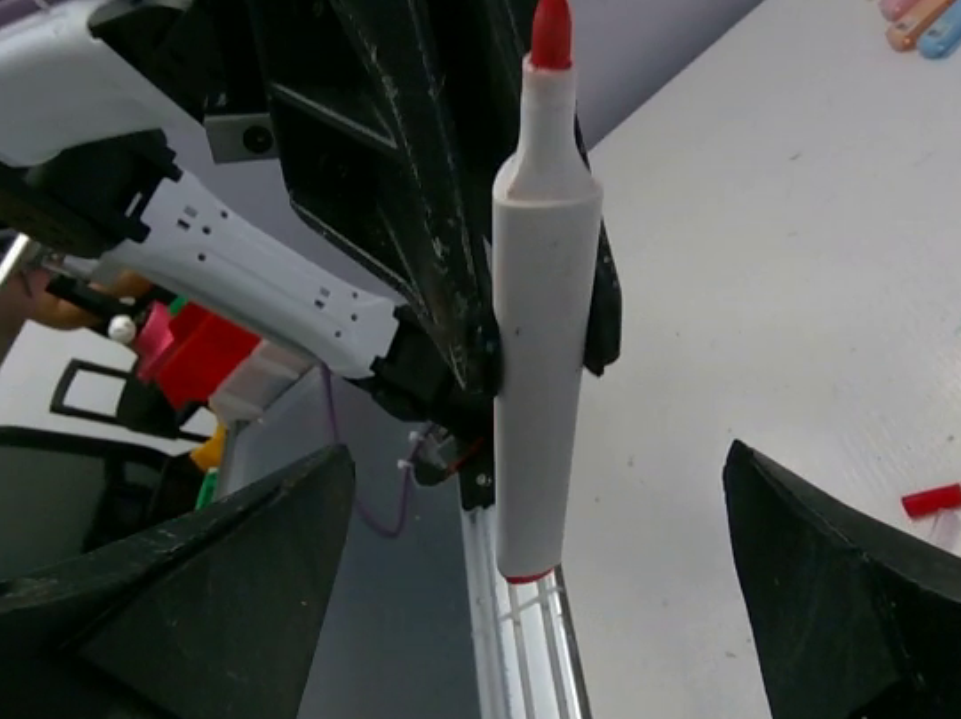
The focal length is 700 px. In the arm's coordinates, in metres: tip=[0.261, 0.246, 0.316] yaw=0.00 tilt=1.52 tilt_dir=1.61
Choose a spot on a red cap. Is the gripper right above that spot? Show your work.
Red cap: pixel (553, 13)
Spot straight below the gripper: (942, 697)
Gap right in the picture ≈ 0.065 m (measured parallel to the ground, though from here the point appears left of the landing spot)
Gap up in the picture ≈ -0.005 m (measured parallel to the ground, though from here the point appears above the landing spot)
Picture right, in the arm's axes = (cos(yaw), sin(yaw)) = (cos(0.00), sin(0.00)) = (1.000, 0.000)
Picture up, in the arm's axes = (-sin(yaw), cos(yaw)) = (0.000, 1.000)
Move = gap right · picture right + gap up · picture up = 0.065 · (1.000, 0.000) + (-0.005) · (0.000, 1.000) = (0.065, -0.005) m
Goal = tip + move = (0.261, 0.246) + (0.065, -0.005) = (0.326, 0.241) m
Length of the move = √(0.065² + (-0.005)²) = 0.065 m
Lined up (within 0.02 m)? 0.065 ≥ 0.02, so no
